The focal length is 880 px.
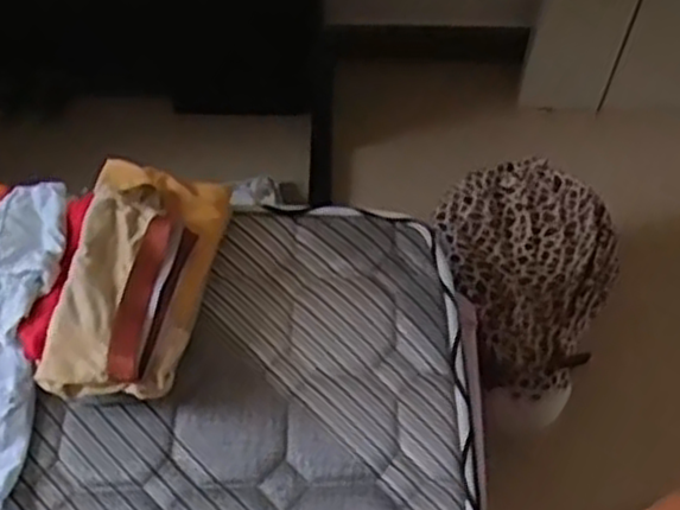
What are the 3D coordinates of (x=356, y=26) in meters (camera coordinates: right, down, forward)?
(0.034, -0.471, 1.821)

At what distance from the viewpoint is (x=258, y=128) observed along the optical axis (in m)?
1.738

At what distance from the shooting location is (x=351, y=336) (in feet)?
3.309

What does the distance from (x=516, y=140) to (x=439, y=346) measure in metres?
1.039

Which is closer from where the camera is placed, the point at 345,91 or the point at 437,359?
the point at 437,359

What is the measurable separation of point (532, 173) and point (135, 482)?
2.543ft

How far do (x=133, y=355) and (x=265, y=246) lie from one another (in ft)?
0.780

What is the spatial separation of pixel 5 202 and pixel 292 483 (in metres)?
0.465

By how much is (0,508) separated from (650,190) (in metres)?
1.511

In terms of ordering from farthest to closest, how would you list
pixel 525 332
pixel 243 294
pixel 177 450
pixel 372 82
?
pixel 372 82 → pixel 525 332 → pixel 243 294 → pixel 177 450

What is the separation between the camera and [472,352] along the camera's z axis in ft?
4.102

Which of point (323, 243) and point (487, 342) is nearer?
point (323, 243)

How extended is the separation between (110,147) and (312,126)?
0.425 meters

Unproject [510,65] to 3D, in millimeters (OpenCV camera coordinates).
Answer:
(348, -386, 1803)

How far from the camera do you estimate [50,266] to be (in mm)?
968

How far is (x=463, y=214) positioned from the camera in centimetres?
133.8

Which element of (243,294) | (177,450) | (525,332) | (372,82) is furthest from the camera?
(372,82)

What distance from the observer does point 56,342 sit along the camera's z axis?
89.9 centimetres

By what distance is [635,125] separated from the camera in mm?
1823

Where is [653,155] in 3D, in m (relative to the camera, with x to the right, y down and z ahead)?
(0.662, -0.209, 1.870)

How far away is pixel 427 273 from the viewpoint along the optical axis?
1046 millimetres

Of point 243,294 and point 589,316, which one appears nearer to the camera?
point 243,294

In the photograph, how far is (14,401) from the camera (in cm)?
93.6
